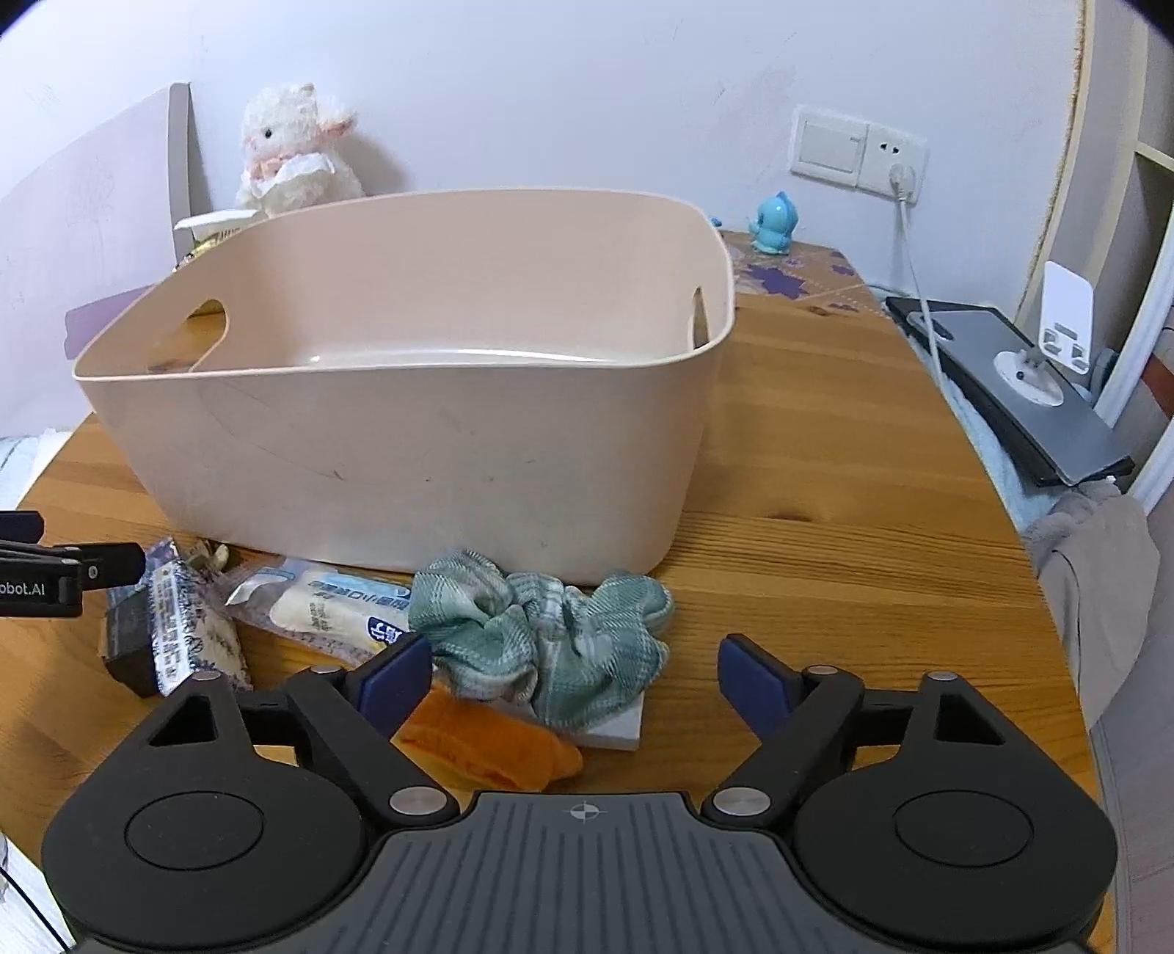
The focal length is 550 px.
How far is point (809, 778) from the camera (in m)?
0.063
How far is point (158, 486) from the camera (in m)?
0.213
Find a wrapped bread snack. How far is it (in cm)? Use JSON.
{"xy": [331, 610], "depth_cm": 20.1}
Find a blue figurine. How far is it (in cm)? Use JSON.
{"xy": [771, 224], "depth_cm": 50.6}
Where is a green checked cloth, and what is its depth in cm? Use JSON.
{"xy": [544, 639], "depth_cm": 15.8}
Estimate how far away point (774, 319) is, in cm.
41.7
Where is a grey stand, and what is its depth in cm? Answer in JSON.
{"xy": [1028, 390], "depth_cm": 43.8}
